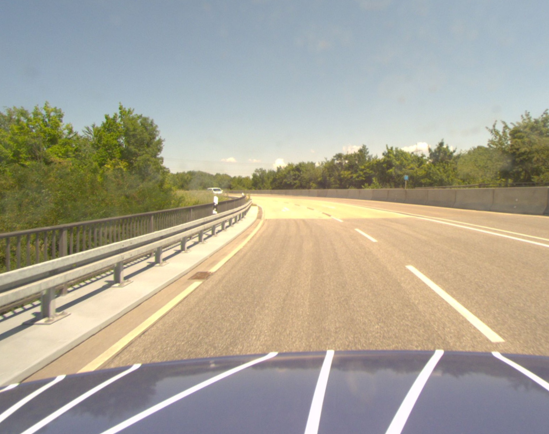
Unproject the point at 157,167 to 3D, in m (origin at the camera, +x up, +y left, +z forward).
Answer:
(4.21, 9.40, 29.07)

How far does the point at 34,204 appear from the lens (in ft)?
87.9

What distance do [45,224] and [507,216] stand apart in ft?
97.1

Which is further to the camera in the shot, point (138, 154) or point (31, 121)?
point (31, 121)

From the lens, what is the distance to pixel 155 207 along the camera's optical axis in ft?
79.8

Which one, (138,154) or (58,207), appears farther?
(138,154)

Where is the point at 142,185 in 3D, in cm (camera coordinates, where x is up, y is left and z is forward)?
(264, 1020, 2811)

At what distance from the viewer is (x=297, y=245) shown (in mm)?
9728

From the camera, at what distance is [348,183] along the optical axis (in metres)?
56.4

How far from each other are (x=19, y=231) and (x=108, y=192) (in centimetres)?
580

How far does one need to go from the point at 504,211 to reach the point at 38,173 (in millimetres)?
34289

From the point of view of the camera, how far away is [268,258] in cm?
824

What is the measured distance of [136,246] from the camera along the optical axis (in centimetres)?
598

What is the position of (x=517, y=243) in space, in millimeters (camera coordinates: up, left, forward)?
(-737, -6445, 7595)

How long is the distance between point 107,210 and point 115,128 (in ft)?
53.5

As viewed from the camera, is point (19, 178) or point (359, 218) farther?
point (19, 178)

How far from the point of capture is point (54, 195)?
26015 millimetres

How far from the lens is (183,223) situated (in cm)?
965

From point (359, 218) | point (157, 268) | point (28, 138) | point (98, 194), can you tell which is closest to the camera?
point (157, 268)

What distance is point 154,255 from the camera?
654 cm

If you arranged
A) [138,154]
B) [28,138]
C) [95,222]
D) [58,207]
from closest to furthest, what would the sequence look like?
[95,222], [58,207], [138,154], [28,138]

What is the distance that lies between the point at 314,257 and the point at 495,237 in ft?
18.3

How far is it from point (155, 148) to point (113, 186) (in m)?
4.93
